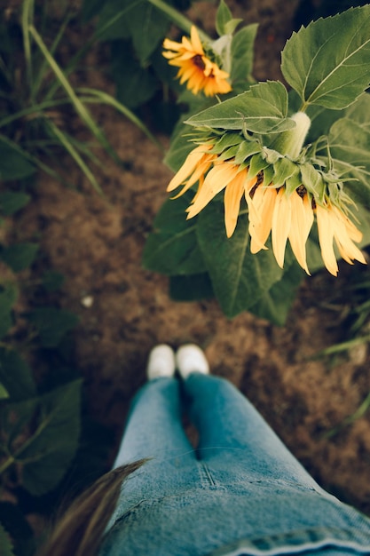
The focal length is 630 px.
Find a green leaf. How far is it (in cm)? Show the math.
Location: (234, 262)
Opposite edges: (208, 205), (254, 304)
Span in the image = √((254 - 208)² + (304 - 205)²) = 109 px
Real span ≈ 17.8 cm
Distance from the camera = focal length × real span / span in the image = 630 × 17.8 / 109 = 102.9 cm
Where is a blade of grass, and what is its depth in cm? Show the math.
Location: (74, 97)
Opposite edges: (29, 27), (118, 162)
Span in the image = √((118 - 29)² + (162 - 27)²) = 162 px
Real span ≈ 31.3 cm
Distance from the camera = focal length × real span / span in the image = 630 × 31.3 / 162 = 121.7 cm
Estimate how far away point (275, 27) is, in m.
1.49
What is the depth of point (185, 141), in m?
0.98
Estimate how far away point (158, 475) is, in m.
0.96
